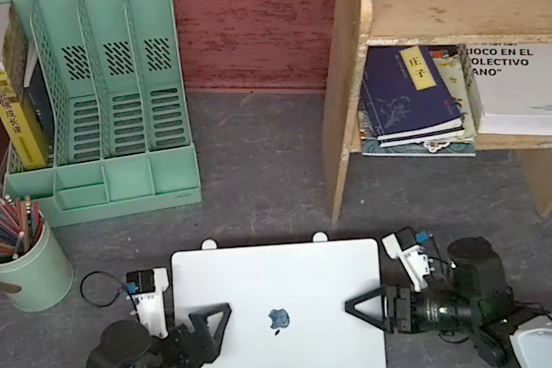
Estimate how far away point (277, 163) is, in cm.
111.8
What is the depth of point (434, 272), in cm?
80.9
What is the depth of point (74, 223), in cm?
100.8
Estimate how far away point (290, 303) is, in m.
0.827
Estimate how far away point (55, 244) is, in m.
0.913
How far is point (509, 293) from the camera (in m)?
0.724
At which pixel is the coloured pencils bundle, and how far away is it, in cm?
(4, 228), 86.5 cm
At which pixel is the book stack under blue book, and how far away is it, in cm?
(465, 145), 86.3 cm
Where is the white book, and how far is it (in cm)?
(519, 88), 89.4 cm
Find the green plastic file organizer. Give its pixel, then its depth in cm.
(105, 63), 116.5 cm
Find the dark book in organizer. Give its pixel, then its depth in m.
(37, 88), 1.015 m
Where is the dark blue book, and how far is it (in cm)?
(407, 100), 88.8 cm
